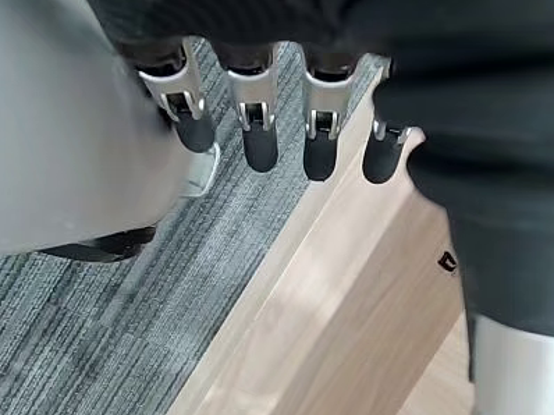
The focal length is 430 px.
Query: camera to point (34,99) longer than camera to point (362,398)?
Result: no
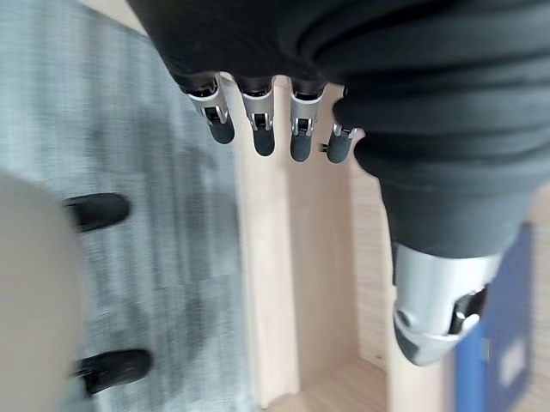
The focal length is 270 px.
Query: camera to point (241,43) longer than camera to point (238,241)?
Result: no
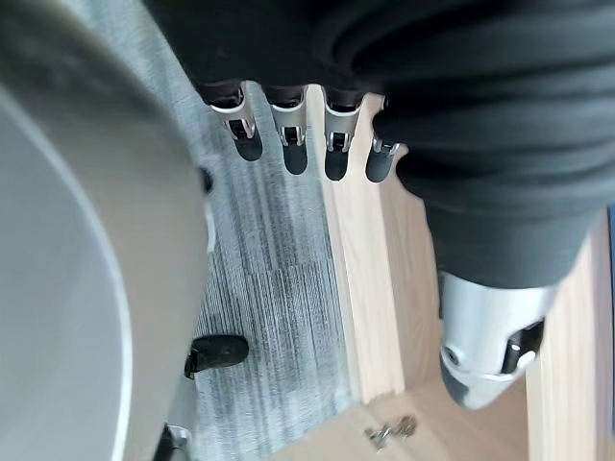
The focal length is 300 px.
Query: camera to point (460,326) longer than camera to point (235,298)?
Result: no
